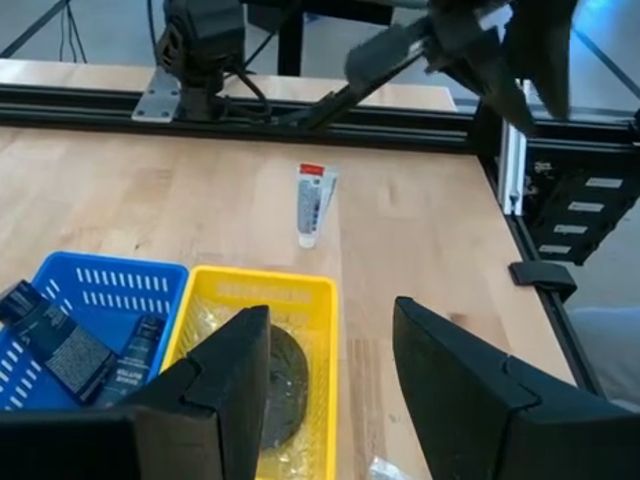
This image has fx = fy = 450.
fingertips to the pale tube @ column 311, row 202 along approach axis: 285 millimetres
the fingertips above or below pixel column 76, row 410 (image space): above
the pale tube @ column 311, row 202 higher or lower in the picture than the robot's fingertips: higher
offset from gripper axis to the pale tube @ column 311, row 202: right by 10 millimetres, down by 51 millimetres
